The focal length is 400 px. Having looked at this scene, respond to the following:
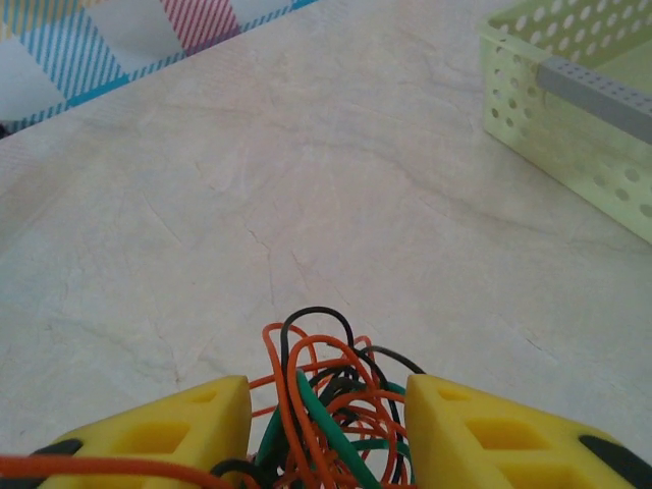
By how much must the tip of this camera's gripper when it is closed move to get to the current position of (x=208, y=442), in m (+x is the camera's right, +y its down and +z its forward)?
(-0.020, -0.003, -0.028)

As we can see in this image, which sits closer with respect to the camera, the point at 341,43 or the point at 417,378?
the point at 417,378

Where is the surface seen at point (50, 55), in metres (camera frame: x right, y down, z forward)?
(-0.343, -0.241, 0.502)

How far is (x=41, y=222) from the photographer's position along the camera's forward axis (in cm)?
36.0

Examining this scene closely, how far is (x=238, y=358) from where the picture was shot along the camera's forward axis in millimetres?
236

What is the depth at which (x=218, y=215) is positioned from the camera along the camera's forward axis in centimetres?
31.6

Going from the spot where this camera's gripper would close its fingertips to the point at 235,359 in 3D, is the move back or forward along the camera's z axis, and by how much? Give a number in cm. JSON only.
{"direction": "forward", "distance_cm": 14.3}

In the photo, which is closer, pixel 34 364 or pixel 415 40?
pixel 34 364

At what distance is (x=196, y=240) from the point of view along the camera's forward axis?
304mm

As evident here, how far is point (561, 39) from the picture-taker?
289 millimetres

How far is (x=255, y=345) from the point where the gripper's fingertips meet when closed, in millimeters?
153

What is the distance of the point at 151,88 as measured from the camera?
1.578 ft

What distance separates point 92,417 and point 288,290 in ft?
0.446

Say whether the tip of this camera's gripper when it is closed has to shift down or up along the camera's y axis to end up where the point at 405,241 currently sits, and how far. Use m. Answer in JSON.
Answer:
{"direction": "up", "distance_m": 0.038}

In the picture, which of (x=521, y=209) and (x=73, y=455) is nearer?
(x=73, y=455)

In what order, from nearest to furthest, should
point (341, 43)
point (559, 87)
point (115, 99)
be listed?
point (559, 87) → point (341, 43) → point (115, 99)

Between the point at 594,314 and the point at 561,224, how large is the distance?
62mm

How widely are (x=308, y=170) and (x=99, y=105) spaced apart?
0.320 m

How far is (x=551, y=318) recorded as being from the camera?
211mm

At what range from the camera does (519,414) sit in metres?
0.070

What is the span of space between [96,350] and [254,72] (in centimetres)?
33.2

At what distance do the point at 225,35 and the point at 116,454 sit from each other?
0.624 meters

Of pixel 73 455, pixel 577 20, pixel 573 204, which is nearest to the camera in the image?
pixel 73 455

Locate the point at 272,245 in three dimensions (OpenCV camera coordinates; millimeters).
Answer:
(-34, -1, 284)

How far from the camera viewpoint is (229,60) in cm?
48.2

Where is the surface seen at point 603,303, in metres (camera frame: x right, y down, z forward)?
(0.149, 0.030, 0.210)

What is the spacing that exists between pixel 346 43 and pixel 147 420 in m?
0.458
